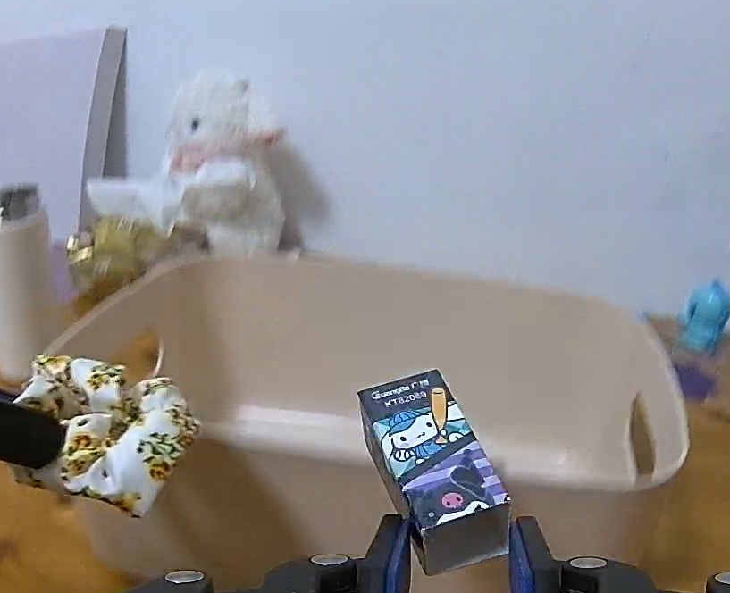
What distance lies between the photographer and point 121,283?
0.645 metres

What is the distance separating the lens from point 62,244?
0.838m

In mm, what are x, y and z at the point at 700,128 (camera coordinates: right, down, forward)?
(332, -181, 604)

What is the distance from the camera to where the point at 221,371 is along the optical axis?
454mm

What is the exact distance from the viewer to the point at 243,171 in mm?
704

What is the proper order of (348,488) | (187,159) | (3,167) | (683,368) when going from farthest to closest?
(3,167)
(187,159)
(683,368)
(348,488)

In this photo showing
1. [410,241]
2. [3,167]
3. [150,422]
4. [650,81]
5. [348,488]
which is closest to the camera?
[150,422]

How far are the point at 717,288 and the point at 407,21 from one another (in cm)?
42.7

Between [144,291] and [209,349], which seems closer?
[144,291]

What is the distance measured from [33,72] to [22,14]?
142 mm

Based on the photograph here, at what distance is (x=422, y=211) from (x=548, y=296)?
1.224 feet

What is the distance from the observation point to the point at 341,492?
0.763ft

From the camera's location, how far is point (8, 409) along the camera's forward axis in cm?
17.8

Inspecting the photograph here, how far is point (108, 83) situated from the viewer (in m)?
0.819

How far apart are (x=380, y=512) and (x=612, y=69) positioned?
1.817ft

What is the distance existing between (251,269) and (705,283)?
0.488 m

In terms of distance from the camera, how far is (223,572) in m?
0.272

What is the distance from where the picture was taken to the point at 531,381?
41.1 cm

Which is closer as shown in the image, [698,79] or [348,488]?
[348,488]

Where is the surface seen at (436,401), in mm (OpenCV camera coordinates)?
(17, 25, 157)

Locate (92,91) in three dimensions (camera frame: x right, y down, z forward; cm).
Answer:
(-36.2, -27.4, 79.9)

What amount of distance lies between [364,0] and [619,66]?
0.935 ft

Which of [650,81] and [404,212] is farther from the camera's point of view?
[404,212]
